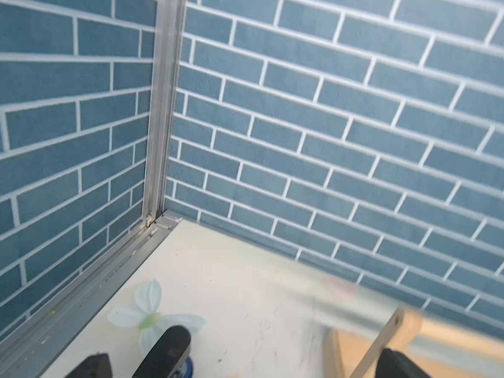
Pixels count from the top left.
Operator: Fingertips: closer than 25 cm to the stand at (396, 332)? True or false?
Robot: True.
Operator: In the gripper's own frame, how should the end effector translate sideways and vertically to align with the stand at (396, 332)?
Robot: Right by 12.6 cm and down by 11.1 cm.
